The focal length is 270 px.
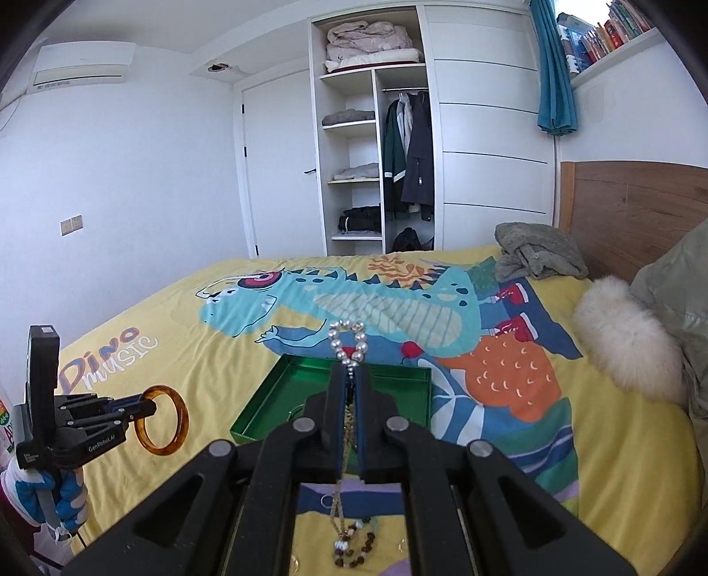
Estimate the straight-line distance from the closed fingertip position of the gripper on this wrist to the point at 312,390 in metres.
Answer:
0.395

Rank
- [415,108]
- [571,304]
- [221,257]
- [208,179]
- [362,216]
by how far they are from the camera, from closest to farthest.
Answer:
[571,304] < [415,108] < [362,216] < [208,179] < [221,257]

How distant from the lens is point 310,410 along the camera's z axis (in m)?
0.088

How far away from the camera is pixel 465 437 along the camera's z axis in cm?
34.8

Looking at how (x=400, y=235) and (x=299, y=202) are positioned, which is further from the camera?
(x=299, y=202)

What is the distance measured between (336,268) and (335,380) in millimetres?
1018

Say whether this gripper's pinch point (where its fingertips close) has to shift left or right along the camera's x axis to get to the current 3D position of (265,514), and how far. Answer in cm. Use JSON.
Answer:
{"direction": "left", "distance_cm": 2.0}

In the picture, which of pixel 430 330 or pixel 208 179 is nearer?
pixel 430 330

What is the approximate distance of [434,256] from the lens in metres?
1.183

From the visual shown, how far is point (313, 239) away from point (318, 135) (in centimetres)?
105.7

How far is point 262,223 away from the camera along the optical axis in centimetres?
251.5

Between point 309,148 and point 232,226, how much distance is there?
1.067 meters

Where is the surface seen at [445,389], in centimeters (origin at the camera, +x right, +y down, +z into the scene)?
(16.6, 15.8, 43.4)

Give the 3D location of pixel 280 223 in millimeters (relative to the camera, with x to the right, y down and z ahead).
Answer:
(-659, -703, 2454)

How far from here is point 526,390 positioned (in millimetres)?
373

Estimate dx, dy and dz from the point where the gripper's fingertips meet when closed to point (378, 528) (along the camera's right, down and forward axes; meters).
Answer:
(0.033, 0.249, 0.116)

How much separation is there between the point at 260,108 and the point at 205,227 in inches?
49.23

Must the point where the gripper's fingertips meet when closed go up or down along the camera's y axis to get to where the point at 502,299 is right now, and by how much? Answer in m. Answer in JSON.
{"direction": "up", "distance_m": 0.032}

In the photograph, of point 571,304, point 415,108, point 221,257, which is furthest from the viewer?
point 221,257

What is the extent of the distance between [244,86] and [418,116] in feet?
6.143

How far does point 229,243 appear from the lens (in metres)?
2.425

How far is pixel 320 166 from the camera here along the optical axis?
154.8 cm

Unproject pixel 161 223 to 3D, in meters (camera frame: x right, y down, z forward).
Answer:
(-1.460, -0.581, 1.675)

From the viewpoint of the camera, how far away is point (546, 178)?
112.6 centimetres

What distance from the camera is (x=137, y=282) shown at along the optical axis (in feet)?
5.028

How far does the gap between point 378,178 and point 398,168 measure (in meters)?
0.138

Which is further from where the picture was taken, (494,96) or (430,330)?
(494,96)
